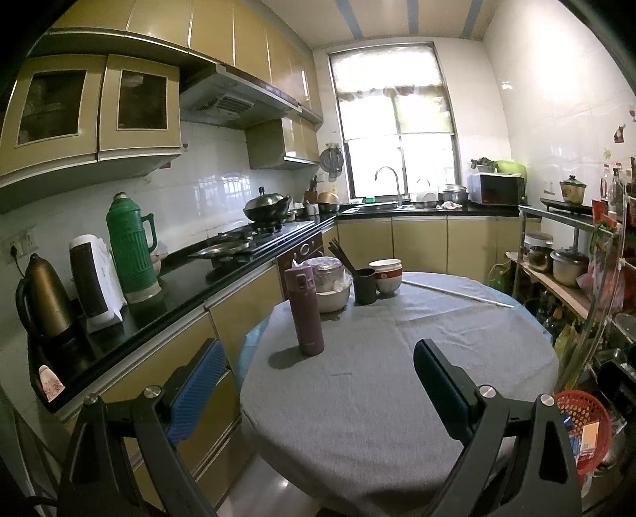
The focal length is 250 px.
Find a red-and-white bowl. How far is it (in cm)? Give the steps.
Pixel: (387, 273)
Opposite edges: (384, 259), (392, 294)
Apparent span = √((392 − 384)² + (294 − 259)²) = 36 px
Real span ≈ 12.5 cm
Depth = focal length × real span ÷ apparent span = 250 × 12.5 ÷ 36 = 86.8 cm
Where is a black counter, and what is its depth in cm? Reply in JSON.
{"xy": [179, 286], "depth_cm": 69.6}
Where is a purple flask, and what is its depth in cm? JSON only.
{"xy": [306, 310], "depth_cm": 54.3}
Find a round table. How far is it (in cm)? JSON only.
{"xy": [398, 398], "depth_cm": 40.8}
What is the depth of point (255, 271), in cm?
89.7
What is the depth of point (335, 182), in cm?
228.2
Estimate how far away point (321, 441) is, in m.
0.342
